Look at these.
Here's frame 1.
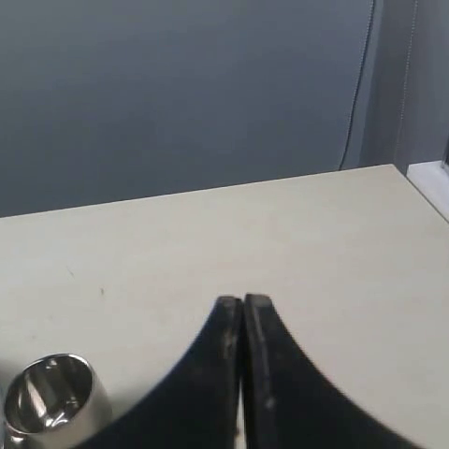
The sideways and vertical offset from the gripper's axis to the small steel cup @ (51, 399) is 6.2 inches left and 8.3 inches down.
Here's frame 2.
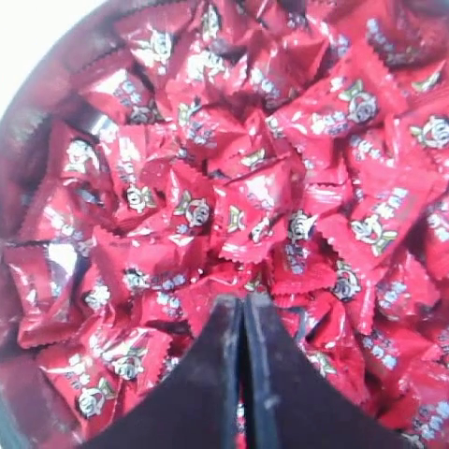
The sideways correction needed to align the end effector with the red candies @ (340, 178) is 1.4 inches right.
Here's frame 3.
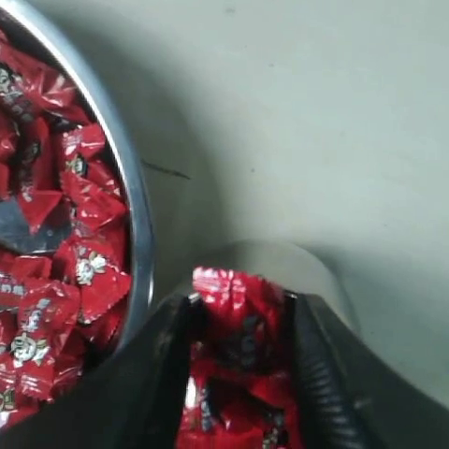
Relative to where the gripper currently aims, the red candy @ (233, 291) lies 0.1 inches left and 0.5 inches up.
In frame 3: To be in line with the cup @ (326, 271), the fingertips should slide 1.4 inches right.
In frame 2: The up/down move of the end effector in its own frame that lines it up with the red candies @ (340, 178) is 0.8 inches up.
